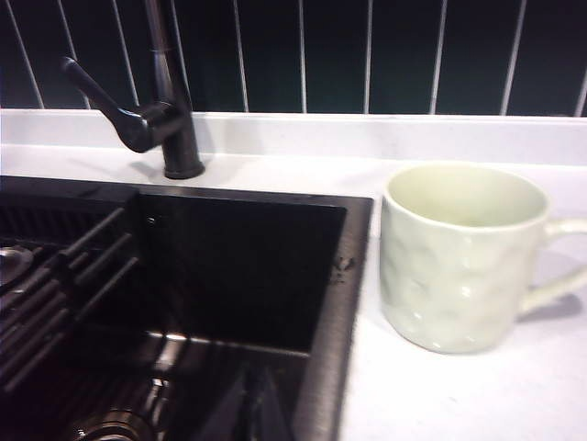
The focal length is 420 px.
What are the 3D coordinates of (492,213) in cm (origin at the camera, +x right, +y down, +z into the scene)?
(12.4, -0.4, 26.8)

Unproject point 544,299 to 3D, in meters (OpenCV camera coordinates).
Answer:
(0.149, 0.048, 0.254)

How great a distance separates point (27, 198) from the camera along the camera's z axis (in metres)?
0.455

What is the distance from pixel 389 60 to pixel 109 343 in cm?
49.5

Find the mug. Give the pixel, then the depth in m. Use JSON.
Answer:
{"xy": [459, 258], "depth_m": 0.214}

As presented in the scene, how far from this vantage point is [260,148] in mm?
554

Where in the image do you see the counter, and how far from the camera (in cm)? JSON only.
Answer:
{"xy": [440, 396], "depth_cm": 23.0}

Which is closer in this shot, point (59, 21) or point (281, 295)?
point (281, 295)

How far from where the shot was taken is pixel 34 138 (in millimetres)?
607

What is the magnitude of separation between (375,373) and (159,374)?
13.59 inches

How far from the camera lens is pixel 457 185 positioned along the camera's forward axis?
0.278 metres

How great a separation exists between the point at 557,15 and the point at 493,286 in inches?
14.17

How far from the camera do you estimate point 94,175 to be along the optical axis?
51.4cm

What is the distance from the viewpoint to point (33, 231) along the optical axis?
0.475 metres

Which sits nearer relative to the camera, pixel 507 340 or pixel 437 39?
pixel 507 340

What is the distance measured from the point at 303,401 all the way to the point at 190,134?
365 millimetres

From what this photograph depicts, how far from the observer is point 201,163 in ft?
1.740

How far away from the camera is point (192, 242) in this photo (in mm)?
469

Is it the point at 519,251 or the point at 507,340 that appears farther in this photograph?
the point at 507,340
